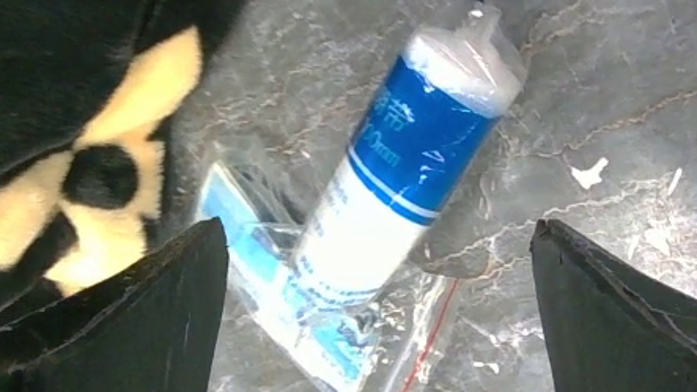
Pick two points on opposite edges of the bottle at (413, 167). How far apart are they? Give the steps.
Real size ≈ 3.0 cm
Edges: (357, 130), (450, 192)
Size in pixels = sqrt((450 - 357)^2 + (192 - 130)^2) = 112 px
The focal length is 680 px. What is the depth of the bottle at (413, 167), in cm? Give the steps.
Depth = focal length * real size / size in pixels = 680 * 3.0 / 112 = 18.2 cm
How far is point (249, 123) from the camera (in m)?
0.27
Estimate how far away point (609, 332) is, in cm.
9.9
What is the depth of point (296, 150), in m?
0.25
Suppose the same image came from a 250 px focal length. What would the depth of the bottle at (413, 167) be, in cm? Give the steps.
Depth = focal length * real size / size in pixels = 250 * 3.0 / 112 = 6.7 cm
